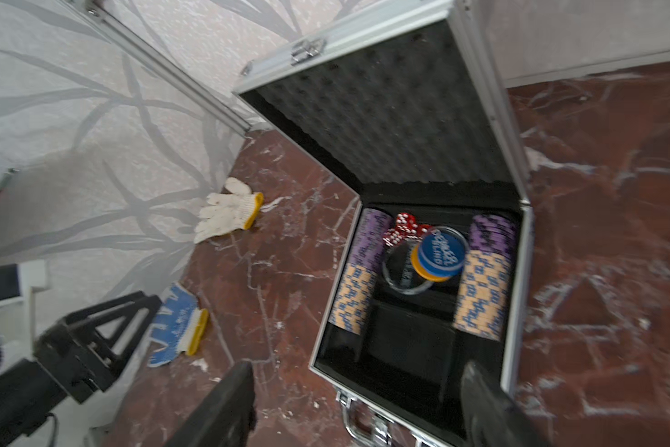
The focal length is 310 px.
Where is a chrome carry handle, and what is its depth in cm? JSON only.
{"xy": [376, 441], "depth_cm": 29.2}
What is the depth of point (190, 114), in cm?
76.6
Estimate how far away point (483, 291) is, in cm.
26.9
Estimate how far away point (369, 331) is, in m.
0.358
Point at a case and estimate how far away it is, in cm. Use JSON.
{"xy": [385, 95], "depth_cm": 23.9}
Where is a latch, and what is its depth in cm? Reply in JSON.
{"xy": [307, 49], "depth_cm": 20.3}
